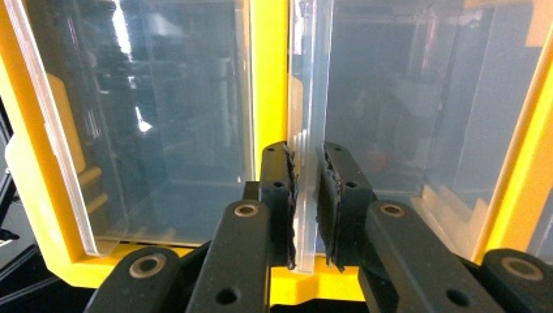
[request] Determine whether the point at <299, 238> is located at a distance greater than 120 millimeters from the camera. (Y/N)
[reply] N
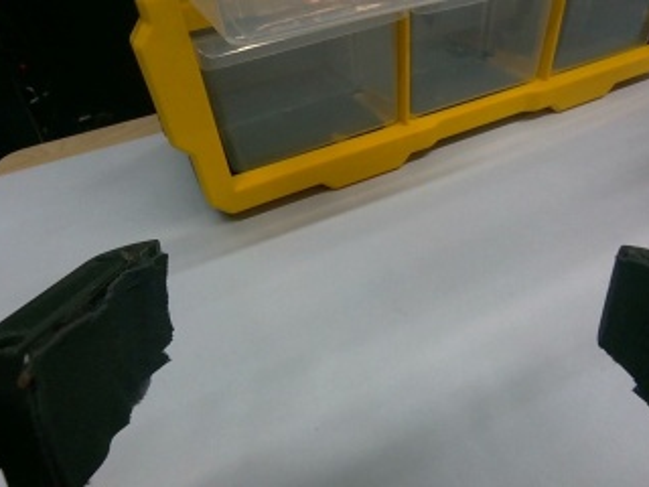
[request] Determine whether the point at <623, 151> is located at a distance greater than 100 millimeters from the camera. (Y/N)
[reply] Y
